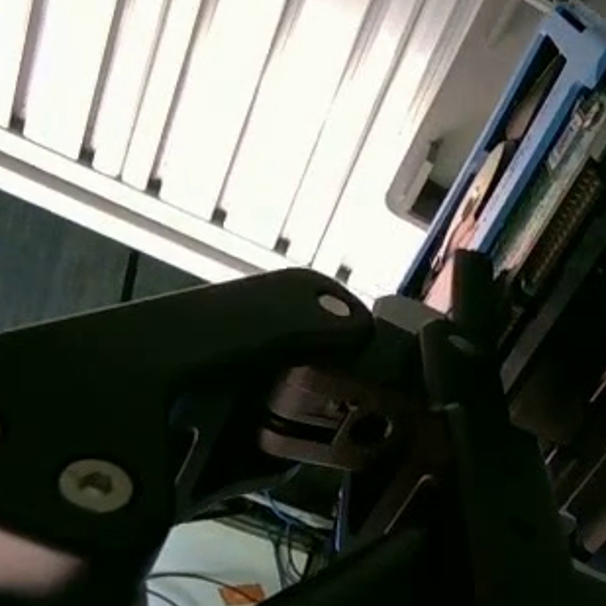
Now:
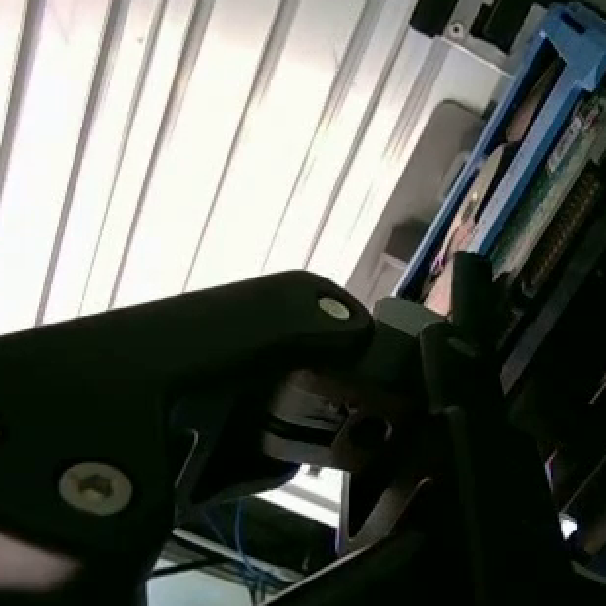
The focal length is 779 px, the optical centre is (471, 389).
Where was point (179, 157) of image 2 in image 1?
out of view
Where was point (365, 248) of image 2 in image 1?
[482, 5]
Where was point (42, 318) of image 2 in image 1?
[97, 107]
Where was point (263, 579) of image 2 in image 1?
[291, 526]
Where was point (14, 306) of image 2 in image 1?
[66, 92]
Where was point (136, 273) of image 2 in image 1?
[210, 45]
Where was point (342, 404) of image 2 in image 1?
on the gripper
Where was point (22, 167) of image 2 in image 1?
out of view
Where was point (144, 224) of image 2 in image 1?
out of view
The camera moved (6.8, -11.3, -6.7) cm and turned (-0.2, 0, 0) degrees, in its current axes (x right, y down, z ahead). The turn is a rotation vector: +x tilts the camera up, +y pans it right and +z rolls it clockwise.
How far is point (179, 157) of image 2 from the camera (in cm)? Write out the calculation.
In image 1: out of view, so can't triangulate
Depth ≈ 43.8 cm
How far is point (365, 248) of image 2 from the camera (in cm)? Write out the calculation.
In image 1: (482, 5)
Lens distortion: small
Corrected for the turn = (482, 5) rotated by (0.2, 0, 0) degrees = (482, 2)
Shift in y = 2 - 248 = -246 px
Pixels from centre = 2 - 389 = -387 px
Depth = (focal length * move down - pixels from centre * move ahead) / shift = (779 * (-11.3) - (-387) * (-6.7)) / (-246) = (-8802.7 - 2592.9) / (-246) = -11395.6 / (-246) = 46.3 cm
